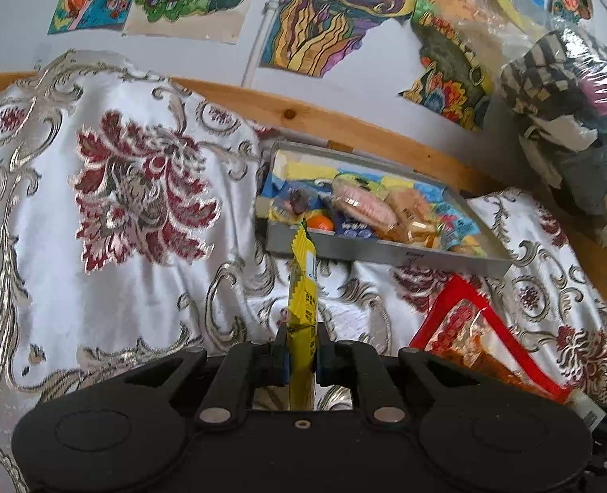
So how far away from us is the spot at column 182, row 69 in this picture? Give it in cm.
Close to 47.0 centimeters.
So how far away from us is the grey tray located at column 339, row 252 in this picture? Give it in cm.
Close to 31.4 centimeters.
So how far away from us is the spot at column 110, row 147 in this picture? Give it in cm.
Close to 20.6 centimeters.
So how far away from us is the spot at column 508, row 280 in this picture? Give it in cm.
Close to 37.5 centimeters.
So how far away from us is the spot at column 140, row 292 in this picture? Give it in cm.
Close to 17.8 centimeters.
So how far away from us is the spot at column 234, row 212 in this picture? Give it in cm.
Close to 29.0 centimeters.
